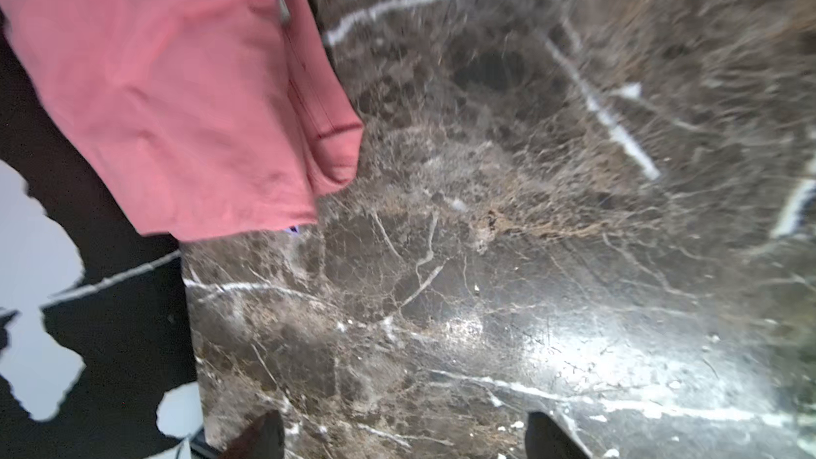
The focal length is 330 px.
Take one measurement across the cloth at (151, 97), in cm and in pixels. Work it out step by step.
True size ~ 20.7 cm
Edge pixels: (40, 97), (346, 97)
Size in the image = 346 - 40 = 306 px
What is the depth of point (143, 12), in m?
0.186
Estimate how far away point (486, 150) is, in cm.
19.0
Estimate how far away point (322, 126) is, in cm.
22.2
